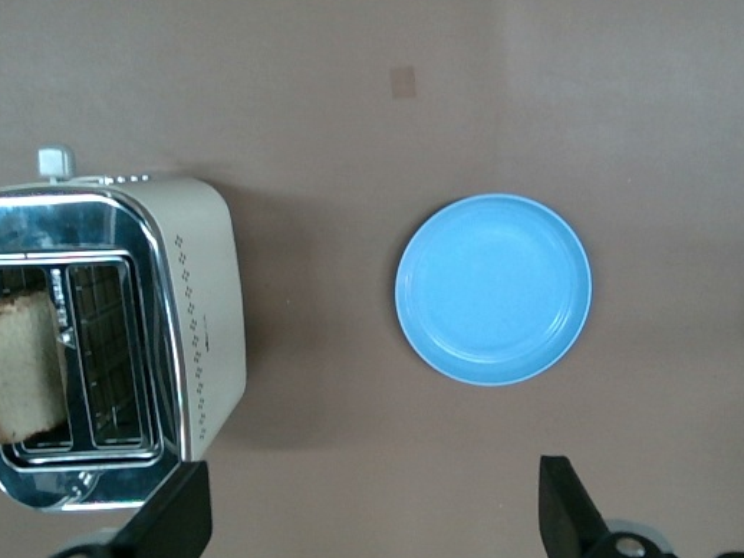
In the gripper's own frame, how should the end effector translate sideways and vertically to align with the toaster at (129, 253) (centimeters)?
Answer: left by 18.7, then up by 4.8
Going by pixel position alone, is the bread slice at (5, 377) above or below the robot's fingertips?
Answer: above
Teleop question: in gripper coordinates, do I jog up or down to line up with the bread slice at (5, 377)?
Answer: down
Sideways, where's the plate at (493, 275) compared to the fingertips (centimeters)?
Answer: right by 9.1
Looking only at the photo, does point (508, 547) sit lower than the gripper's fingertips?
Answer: yes
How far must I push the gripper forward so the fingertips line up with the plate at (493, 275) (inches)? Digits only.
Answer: 16.3
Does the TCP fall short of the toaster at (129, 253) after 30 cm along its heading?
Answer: no
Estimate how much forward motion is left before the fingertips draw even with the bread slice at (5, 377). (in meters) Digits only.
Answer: 0.206
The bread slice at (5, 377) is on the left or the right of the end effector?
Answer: left
